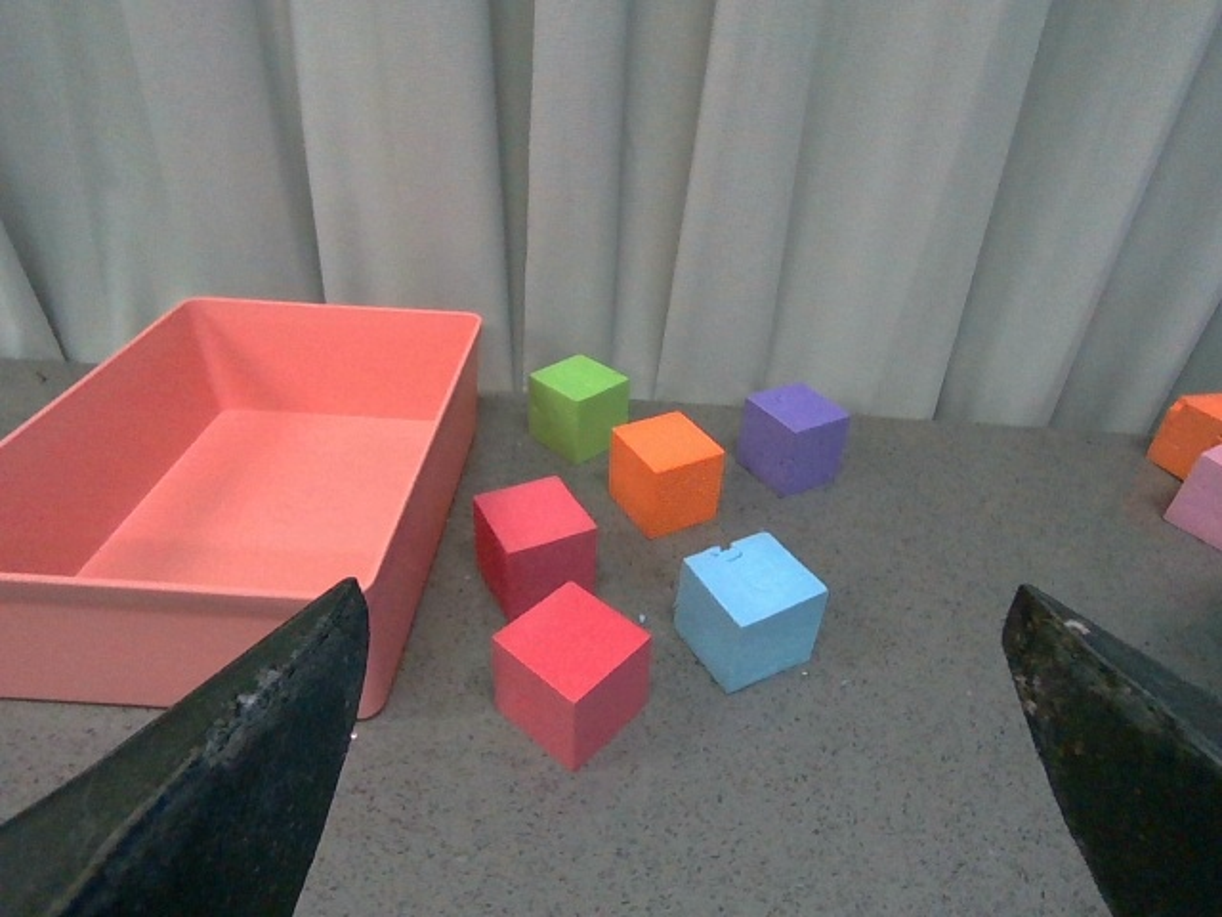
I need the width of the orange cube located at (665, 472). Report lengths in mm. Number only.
91
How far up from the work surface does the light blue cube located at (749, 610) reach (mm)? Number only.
60
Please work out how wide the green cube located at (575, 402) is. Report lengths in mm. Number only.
81
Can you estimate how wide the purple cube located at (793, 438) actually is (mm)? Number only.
81
